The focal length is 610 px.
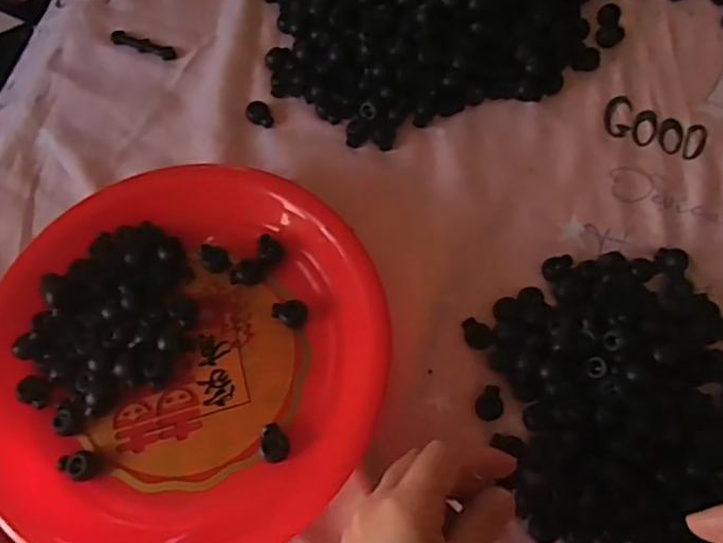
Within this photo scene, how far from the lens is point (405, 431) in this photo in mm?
399

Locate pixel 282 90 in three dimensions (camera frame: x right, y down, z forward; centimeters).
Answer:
(-6.3, -14.2, 48.3)

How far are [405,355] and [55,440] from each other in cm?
23.0

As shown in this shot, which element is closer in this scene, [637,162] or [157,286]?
[157,286]

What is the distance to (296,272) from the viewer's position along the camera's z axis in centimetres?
41.0

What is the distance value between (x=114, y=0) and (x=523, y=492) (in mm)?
495

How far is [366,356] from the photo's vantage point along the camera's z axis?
37.0 centimetres

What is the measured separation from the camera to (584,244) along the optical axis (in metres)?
0.45

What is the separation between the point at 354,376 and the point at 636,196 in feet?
0.84

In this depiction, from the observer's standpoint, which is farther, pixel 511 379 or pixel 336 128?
pixel 336 128

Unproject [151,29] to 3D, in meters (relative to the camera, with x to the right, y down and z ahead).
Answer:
(-0.172, -0.198, 0.502)

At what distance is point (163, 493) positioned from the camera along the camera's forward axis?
35.6 cm

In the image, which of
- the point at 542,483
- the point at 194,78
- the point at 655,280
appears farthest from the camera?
the point at 194,78

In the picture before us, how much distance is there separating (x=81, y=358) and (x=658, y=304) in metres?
0.39

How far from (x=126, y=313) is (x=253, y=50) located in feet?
0.79

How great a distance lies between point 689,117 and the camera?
0.49 meters

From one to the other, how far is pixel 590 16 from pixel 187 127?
0.34 metres

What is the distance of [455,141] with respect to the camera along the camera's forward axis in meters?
0.47

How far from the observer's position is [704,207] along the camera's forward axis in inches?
18.00

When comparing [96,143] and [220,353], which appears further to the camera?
[96,143]

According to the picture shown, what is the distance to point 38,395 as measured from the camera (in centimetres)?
38.3

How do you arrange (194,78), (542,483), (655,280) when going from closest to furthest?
1. (542,483)
2. (655,280)
3. (194,78)

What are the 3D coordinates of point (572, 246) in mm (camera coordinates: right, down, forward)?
(152, -17, 447)
